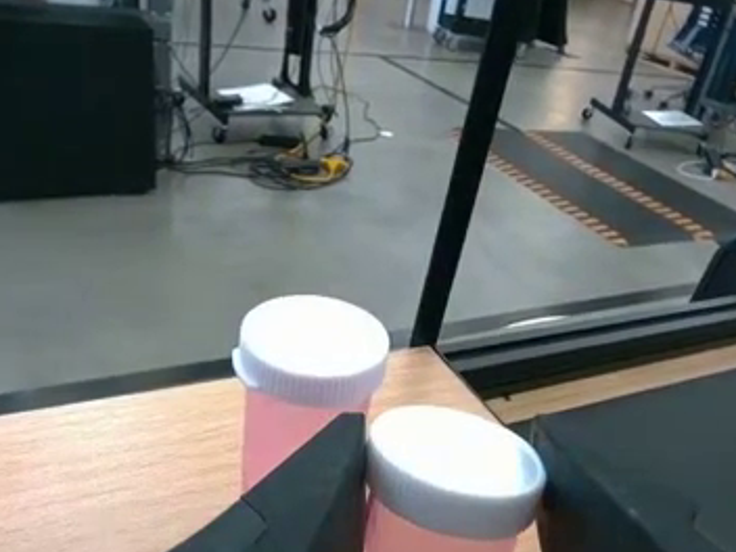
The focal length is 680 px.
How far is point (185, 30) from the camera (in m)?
3.077
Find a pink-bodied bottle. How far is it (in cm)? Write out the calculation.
Pixel: (310, 354)
Endpoints: (248, 394), (379, 383)
Apparent span = sqrt((379 - 248)^2 + (394 - 383)^2) = 131 px
Physical span ≈ 2.3 cm
Depth = focal length * physical span / apparent span = 680 * 2.3 / 131 = 11.9 cm
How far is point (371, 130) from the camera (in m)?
3.355
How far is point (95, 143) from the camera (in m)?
2.176
